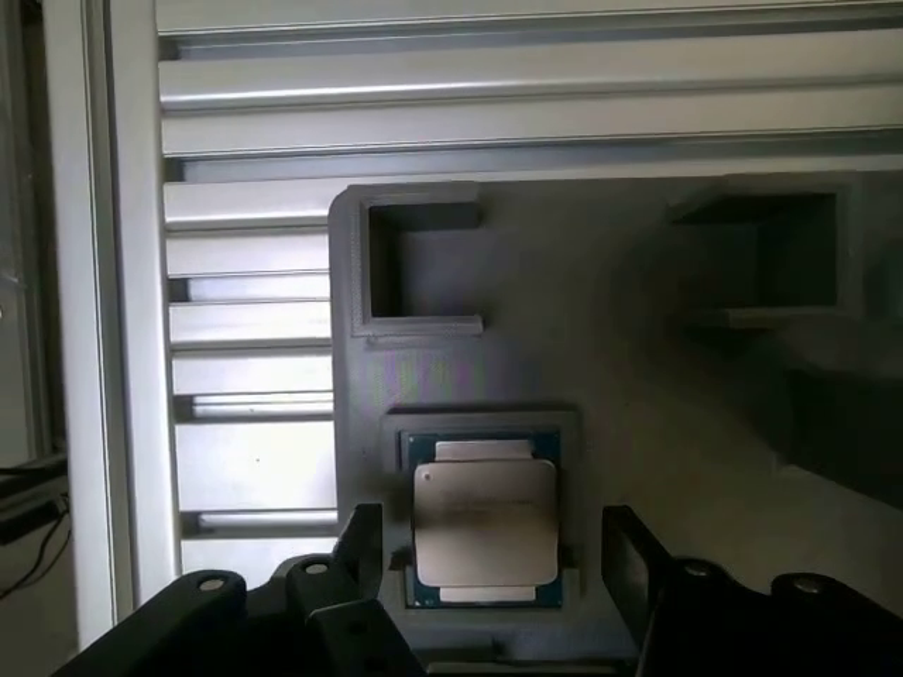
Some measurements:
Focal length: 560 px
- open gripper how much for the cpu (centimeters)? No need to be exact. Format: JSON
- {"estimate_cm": 4}
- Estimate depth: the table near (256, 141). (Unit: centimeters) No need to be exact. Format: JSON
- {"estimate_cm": 18}
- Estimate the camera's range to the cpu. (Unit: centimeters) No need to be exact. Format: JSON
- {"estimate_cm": 16}
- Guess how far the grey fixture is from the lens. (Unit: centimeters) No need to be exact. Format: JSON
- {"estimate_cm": 17}
